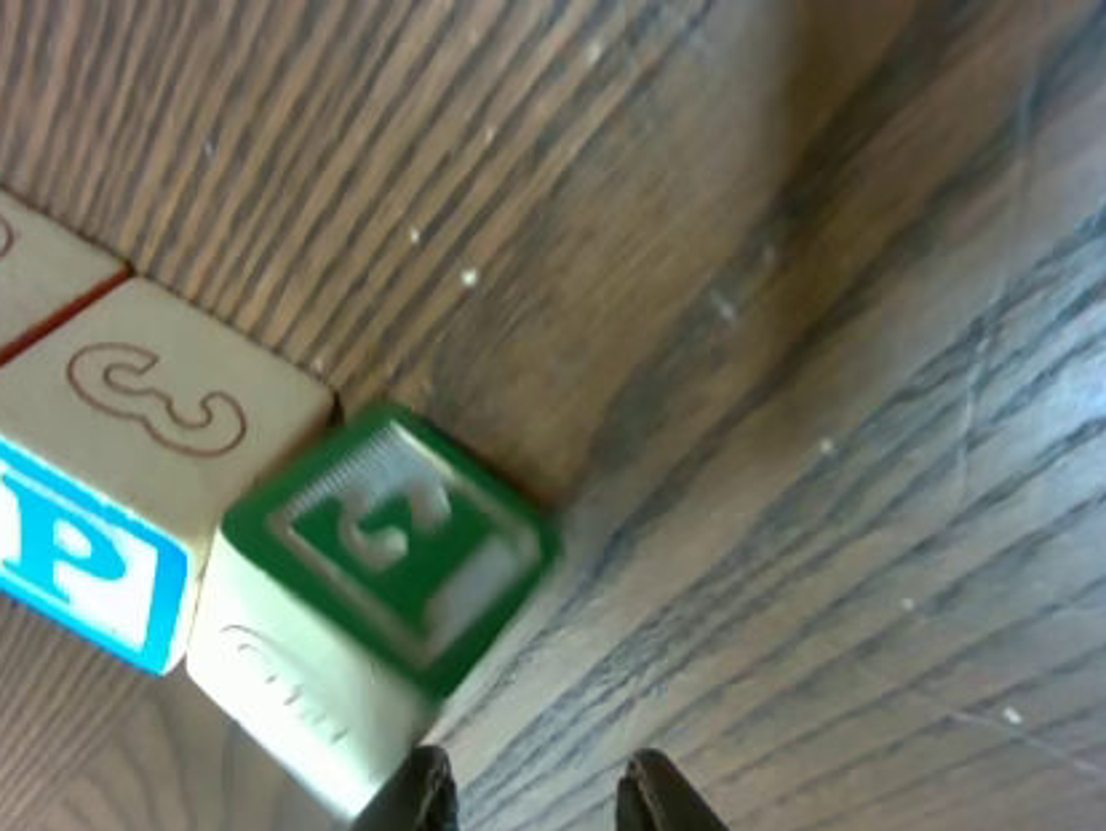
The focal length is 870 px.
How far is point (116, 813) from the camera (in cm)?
23.1
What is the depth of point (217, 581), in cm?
9.4
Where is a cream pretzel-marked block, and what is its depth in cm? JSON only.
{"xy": [116, 436], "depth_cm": 9.5}
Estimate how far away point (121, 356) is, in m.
0.10
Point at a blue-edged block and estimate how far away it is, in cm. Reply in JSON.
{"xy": [86, 562], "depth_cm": 9.9}
